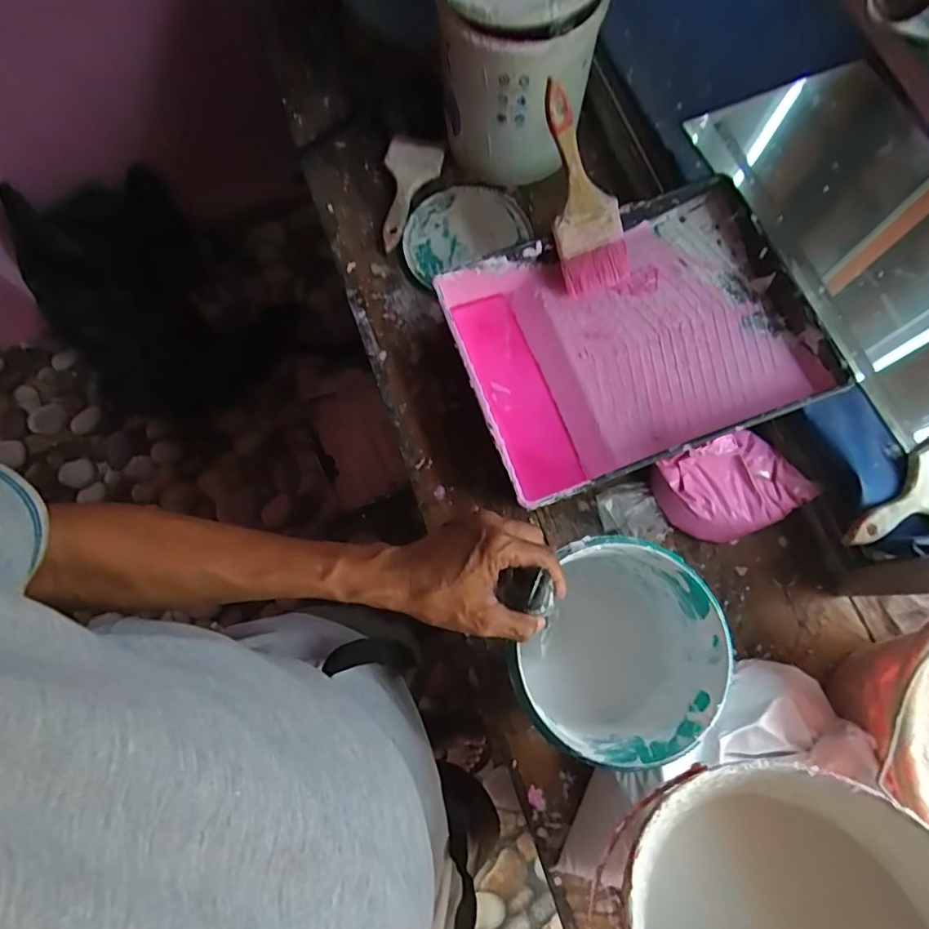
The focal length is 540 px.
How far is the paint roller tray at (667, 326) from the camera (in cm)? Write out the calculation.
Opposite edges: (477, 402), (792, 280)
True size parallel to the image plane ~ 37.8 cm
Size in pixels = sqrt((792 - 477)**2 + (402 - 280)**2) = 338 px
Depth = focal length * true size / size in pixels = 540 * 37.8 / 338 = 60.4 cm
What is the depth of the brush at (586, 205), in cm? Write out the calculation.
Opposite edges: (554, 79), (596, 289)
True size parallel to the image plane ~ 22.9 cm
Size in pixels = sqrt((596 - 554)**2 + (289 - 79)**2) = 214 px
Depth = focal length * true size / size in pixels = 540 * 22.9 / 214 = 57.8 cm
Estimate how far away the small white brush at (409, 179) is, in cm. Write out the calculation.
Opposite edges: (414, 139), (386, 253)
True size parallel to the image plane ~ 15.3 cm
Size in pixels = sqrt((414 - 386)**2 + (253 - 139)**2) = 117 px
Depth = focal length * true size / size in pixels = 540 * 15.3 / 117 = 70.6 cm
